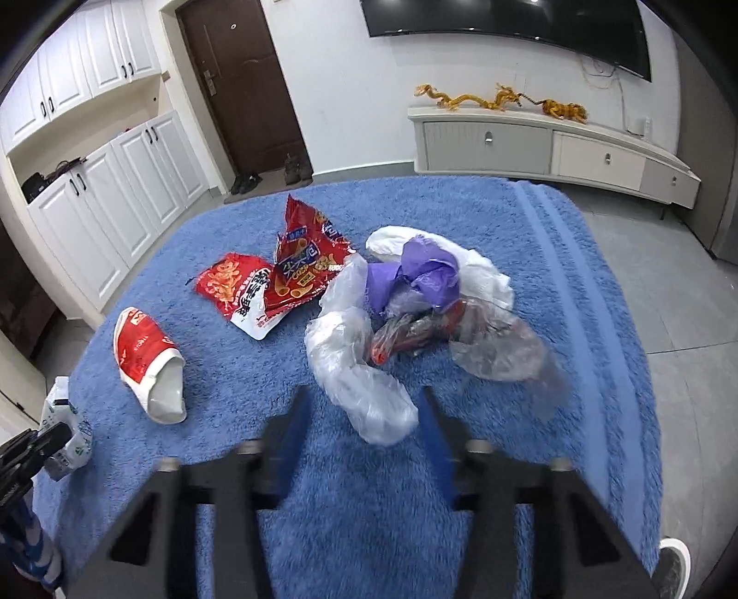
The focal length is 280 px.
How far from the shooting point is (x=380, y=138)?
4.135 feet

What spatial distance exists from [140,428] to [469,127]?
1302mm

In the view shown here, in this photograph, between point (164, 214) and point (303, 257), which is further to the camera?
point (164, 214)

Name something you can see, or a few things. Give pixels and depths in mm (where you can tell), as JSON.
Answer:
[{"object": "purple bag", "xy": [415, 272], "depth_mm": 138}, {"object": "flattened red-and-white paper cup", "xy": [148, 360], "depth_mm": 144}, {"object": "clear plastic bag", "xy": [365, 373]}]

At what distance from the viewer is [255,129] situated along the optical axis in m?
1.74

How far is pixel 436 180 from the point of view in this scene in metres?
0.29

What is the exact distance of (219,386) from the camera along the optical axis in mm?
170

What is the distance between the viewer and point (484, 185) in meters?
0.27

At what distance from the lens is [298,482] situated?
121 mm

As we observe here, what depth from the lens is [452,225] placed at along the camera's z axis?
0.747 feet

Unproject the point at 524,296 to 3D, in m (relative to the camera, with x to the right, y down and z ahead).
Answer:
(0.104, -0.017, 0.164)

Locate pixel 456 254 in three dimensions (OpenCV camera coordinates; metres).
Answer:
(0.052, -0.038, 0.152)

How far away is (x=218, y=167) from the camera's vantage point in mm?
1859

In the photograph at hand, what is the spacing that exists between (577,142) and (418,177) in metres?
1.19

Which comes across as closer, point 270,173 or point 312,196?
point 312,196

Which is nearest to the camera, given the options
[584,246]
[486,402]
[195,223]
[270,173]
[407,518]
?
[407,518]

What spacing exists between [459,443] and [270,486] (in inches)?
2.15

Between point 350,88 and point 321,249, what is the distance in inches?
54.92
